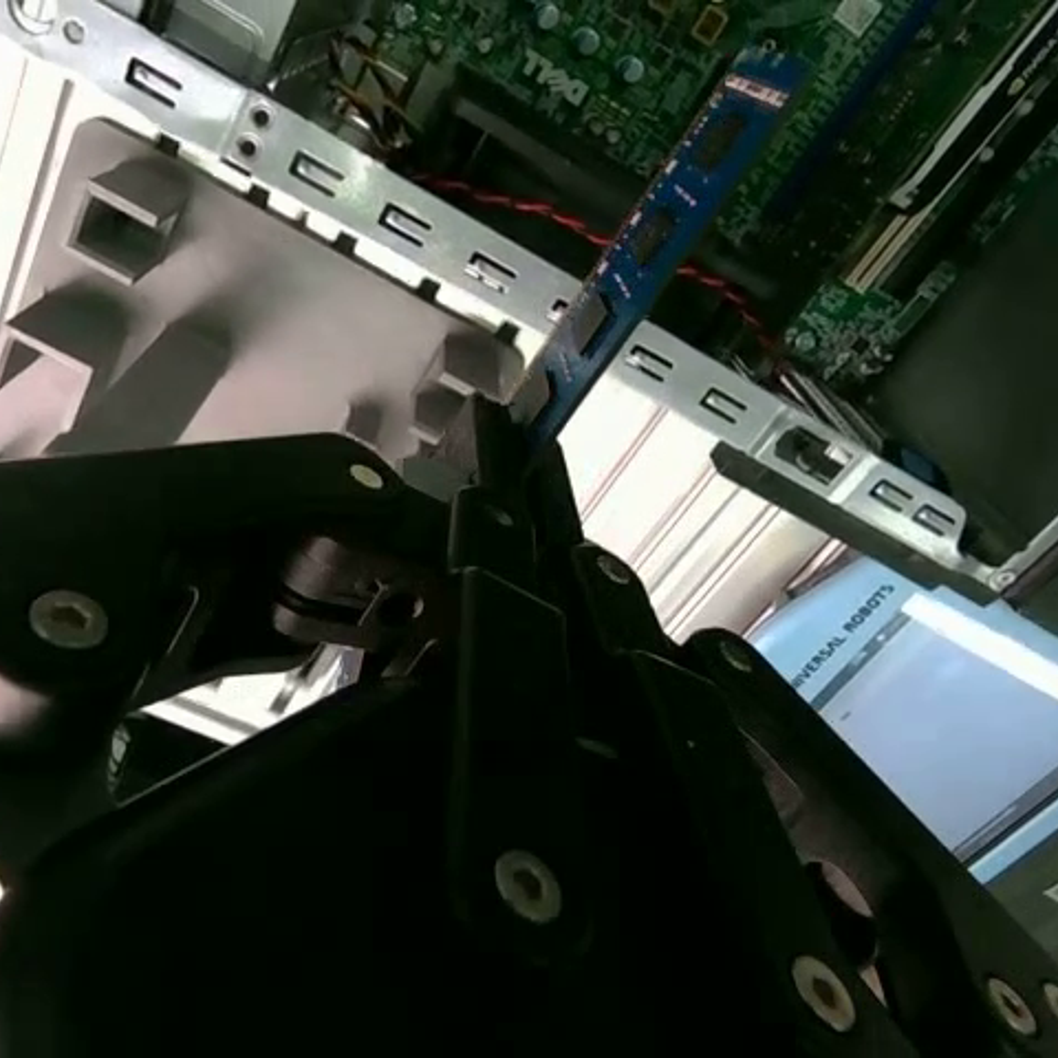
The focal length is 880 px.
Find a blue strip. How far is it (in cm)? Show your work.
Position in the image: (735, 126)
Endpoints: (527, 430), (781, 56)
Apparent span = √((781 − 527)² + (430 − 56)²) = 452 px
Physical span ≈ 6.9 cm
Distance = focal length × physical span / apparent span = 880 × 6.9 / 452 = 13.4 cm
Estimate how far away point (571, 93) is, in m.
0.319
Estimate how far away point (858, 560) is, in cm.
40.5
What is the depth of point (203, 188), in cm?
34.8
